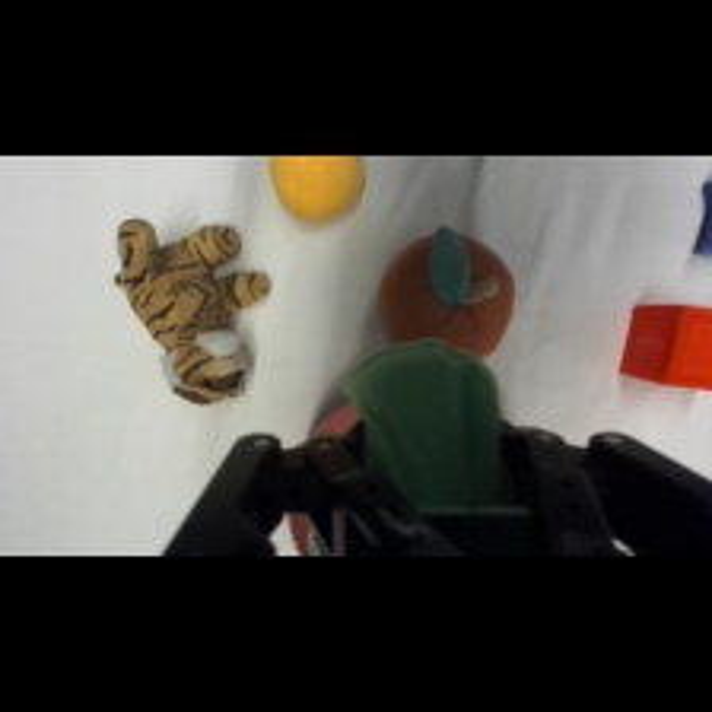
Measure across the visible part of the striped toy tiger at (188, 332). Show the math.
True size ≈ 12.8 cm
Edges: (185, 398), (195, 233)
Size in pixels = √((195 − 185)² + (398 − 233)²) = 165 px
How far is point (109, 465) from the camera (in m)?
0.349
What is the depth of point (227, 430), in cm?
33.9
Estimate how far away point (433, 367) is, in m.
0.141
